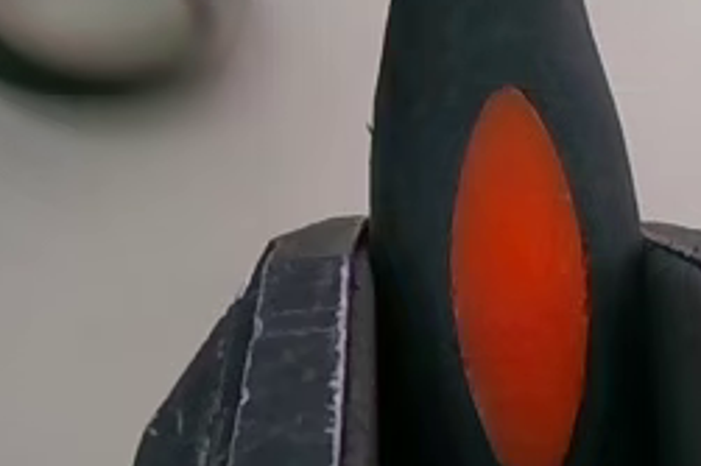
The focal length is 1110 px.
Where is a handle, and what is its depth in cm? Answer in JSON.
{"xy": [492, 260], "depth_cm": 8.6}
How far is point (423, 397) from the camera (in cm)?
8.4
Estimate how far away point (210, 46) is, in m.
0.204
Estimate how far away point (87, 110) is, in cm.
19.0
